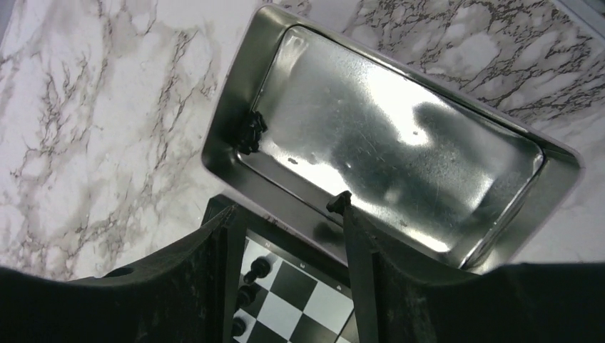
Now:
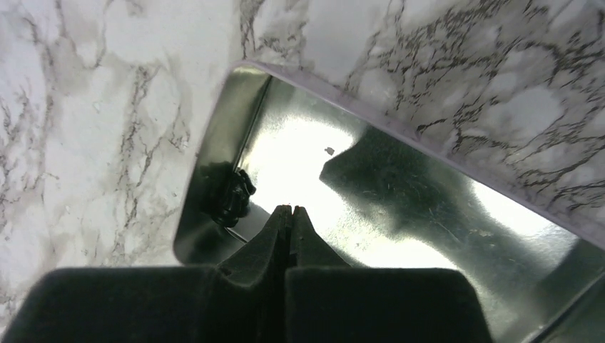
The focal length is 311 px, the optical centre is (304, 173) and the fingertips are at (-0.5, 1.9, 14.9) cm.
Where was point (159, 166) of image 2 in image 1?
[189, 113]
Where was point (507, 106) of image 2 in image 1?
[459, 49]
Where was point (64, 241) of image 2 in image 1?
[100, 186]
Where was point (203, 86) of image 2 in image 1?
[230, 44]
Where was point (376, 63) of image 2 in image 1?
[363, 21]
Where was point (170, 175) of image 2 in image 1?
[197, 120]
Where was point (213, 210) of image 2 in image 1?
[232, 139]
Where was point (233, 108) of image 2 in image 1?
[254, 50]
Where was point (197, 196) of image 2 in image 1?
[220, 124]
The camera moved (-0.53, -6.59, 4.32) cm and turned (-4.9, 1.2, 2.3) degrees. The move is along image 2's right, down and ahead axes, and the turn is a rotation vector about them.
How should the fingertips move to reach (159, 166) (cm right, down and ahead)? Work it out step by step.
In image 1: (189, 113)
Lens distortion: small
Corrected for the turn = (189, 113) rotated by (4.9, -1.2, -2.3) degrees = (176, 89)
Parallax in y = 89 - 166 = -77 px
Pixels from centre = 89 - 173 = -84 px
Depth = (focal length * move down - pixels from centre * move ahead) / parallax = (311 * (-6.59) - (-84) * 4.32) / (-77) = (-2049.49 - (-362.88)) / (-77) = -1686.61 / (-77) = 21.9 cm
Right of the camera = (x - centre x) * depth / focal length = (159 - 304) * 21.9 / 311 = -10.2 cm
Down from the camera = (y - centre y) * depth / focal length = (166 - 173) * 21.9 / 311 = -0.5 cm
Offset = (right, down, depth) - fingertips = (-10.2, -0.5, 21.9) - (-0.5, 1.9, 14.9) = (-9.7, -2.4, 7.0) cm
Is that point where the fingertips would close? no
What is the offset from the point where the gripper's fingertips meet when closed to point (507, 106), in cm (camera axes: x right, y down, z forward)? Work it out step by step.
In image 1: (459, 49)
Lens distortion: small
Corrected for the turn = (459, 49) rotated by (4.9, -1.2, -2.3) degrees = (451, 12)
Parallax in y = 12 - 106 = -94 px
Pixels from centre = 12 - 173 = -161 px
Depth = (focal length * move down - pixels from centre * move ahead) / parallax = (311 * (-6.59) - (-161) * 4.32) / (-94) = (-2049.49 - (-695.52)) / (-94) = -1353.97 / (-94) = 14.4 cm
Right of the camera = (x - centre x) * depth / focal length = (507 - 304) * 14.4 / 311 = 9.4 cm
Down from the camera = (y - centre y) * depth / focal length = (106 - 173) * 14.4 / 311 = -3.1 cm
Offset = (right, down, depth) - fingertips = (9.4, -3.1, 14.4) - (-0.5, 1.9, 14.9) = (9.9, -5.0, -0.5) cm
Is that point where the fingertips would close? no
